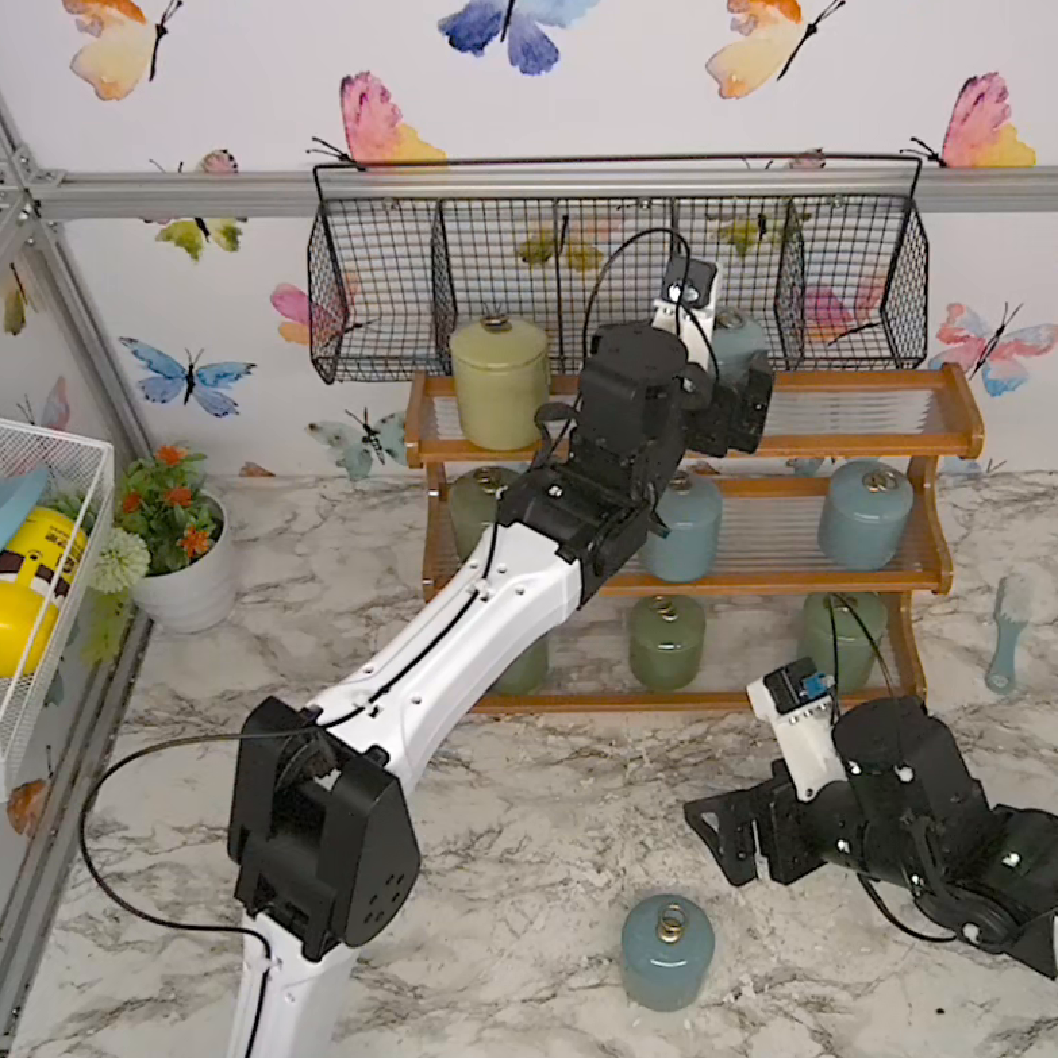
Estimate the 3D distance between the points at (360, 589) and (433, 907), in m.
0.387
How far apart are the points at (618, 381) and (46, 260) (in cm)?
68.9
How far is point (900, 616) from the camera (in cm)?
106.5
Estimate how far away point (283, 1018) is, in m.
0.588
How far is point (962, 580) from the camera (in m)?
1.155
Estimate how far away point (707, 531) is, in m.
0.912
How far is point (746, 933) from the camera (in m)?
0.898
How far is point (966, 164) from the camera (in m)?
0.960
